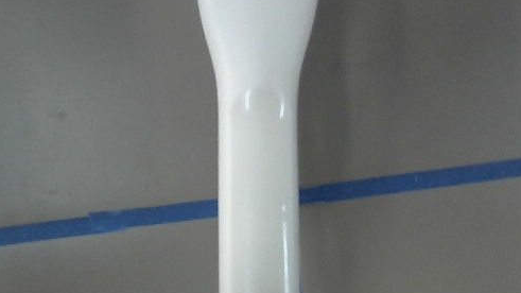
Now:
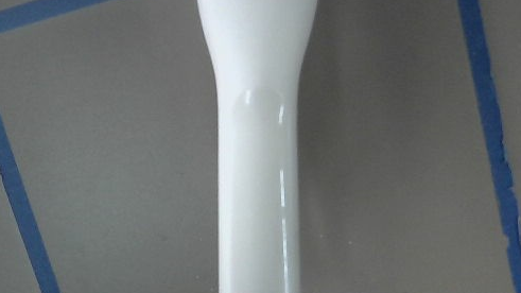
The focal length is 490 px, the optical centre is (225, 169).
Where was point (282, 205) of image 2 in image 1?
moved
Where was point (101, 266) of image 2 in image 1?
out of view
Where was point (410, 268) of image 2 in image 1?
[158, 94]
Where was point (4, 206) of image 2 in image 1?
out of view
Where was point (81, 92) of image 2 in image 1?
out of view
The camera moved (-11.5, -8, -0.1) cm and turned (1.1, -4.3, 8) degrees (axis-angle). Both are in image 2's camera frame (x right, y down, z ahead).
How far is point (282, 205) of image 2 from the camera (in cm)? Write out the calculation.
Match in image 1: it moved, so can't triangulate
Depth by eye ≈ 14.9 cm
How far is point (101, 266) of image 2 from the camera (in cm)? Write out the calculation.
Match in image 1: out of view, so can't triangulate
Depth by eye ≈ 25.6 cm
